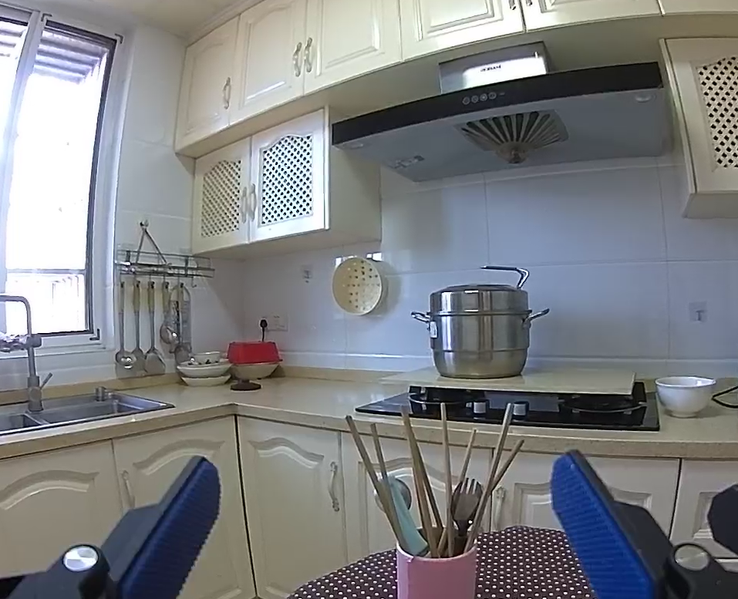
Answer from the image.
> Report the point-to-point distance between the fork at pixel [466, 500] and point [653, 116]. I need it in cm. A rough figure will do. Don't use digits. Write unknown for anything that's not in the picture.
one hundred five centimetres
